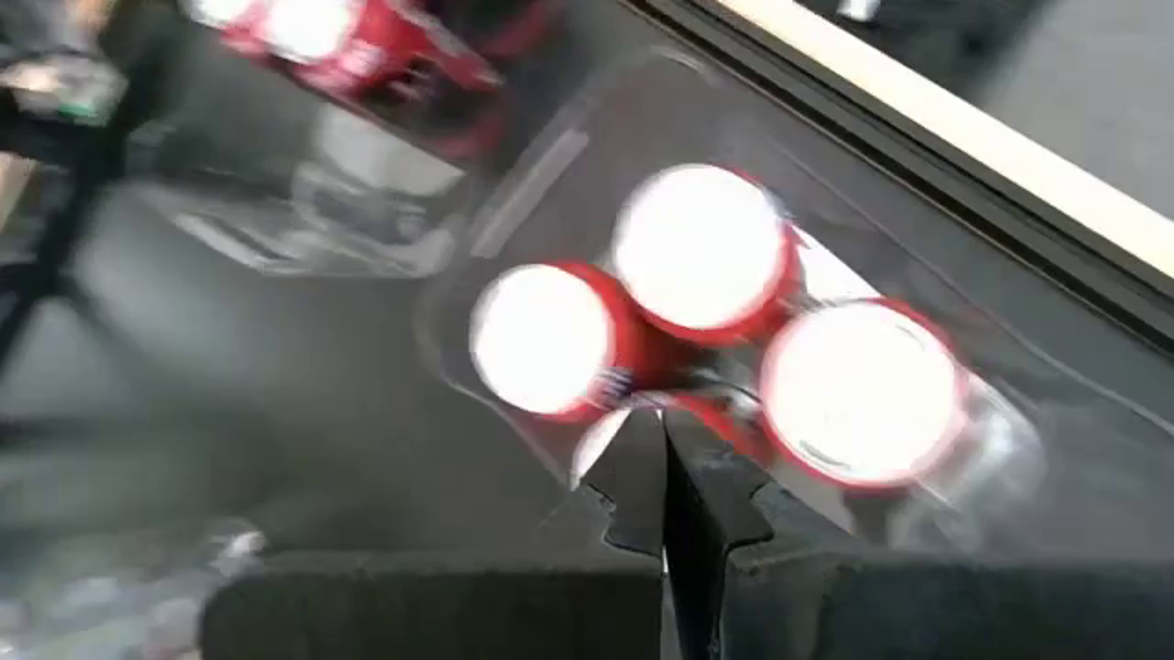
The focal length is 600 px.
Operator: How broad is the red can at (x=707, y=237)?
Robot: about 6 centimetres
Operator: Depth to the red can at (x=707, y=237), please.
Robot: about 20 centimetres
